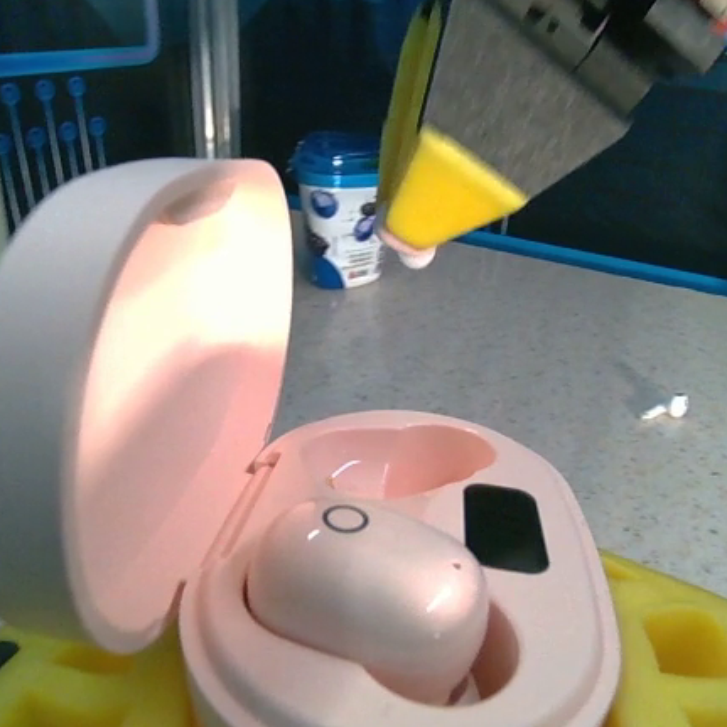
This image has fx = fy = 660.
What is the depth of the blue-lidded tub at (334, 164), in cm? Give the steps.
Real size ≈ 12.6 cm
Edge pixels: (334, 131), (338, 286)
Apparent size = sqrt((338 - 334)^2 + (286 - 131)^2) = 155 px
Distance from the camera = focal length * real size / apparent size = 660 * 12.6 / 155 = 53.7 cm
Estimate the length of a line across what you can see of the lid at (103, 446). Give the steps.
Real size ≈ 3.8 cm
Edge pixels: (57, 634), (176, 158)
Apparent size = sqrt((176 - 57)^2 + (634 - 158)^2) = 491 px
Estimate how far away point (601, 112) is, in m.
0.169
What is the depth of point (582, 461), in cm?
36.6
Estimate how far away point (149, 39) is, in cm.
68.5
